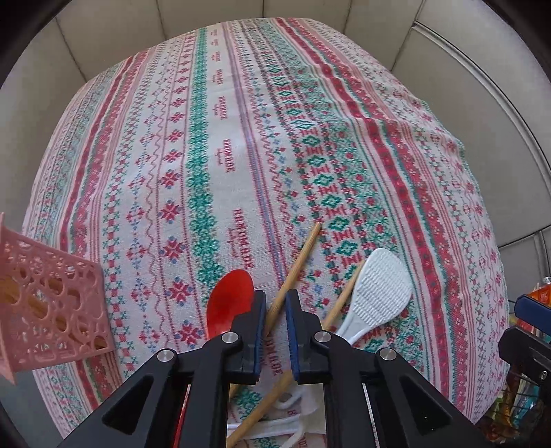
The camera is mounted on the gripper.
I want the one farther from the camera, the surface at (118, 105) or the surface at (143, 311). the surface at (118, 105)
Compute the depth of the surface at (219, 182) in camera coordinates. 14.7 centimeters
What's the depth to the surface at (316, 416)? 10.5 centimeters
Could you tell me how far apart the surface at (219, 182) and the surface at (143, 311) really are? 10.8 centimeters
